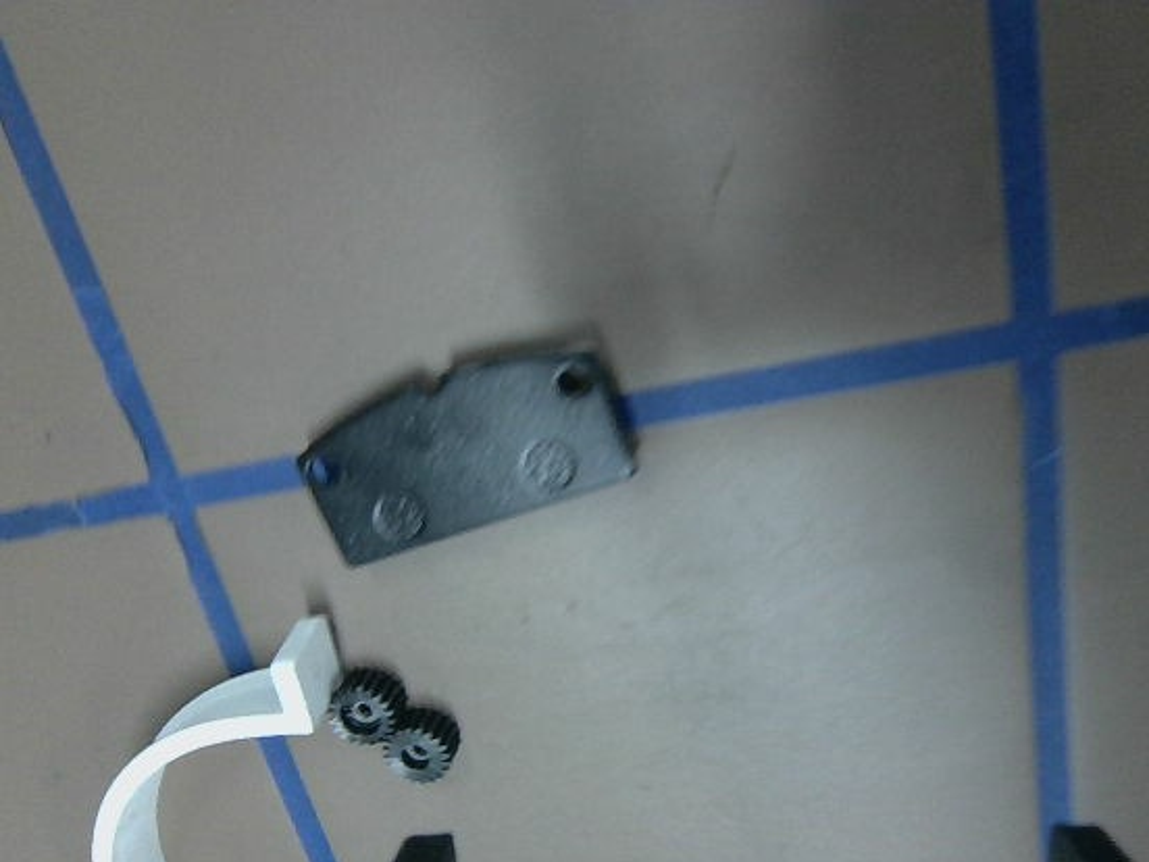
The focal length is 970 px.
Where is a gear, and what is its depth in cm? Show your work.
Position in the image: (367, 706)
Edge pixels: (329, 705), (404, 705)
Size in pixels = 404 - 329 = 75 px
True size: about 2.2 cm
Distance = focal length * true size / size in pixels = 970 * 2.2 / 75 = 28.5 cm
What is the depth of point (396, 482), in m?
0.261
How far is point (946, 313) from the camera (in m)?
0.239
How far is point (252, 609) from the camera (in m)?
0.293
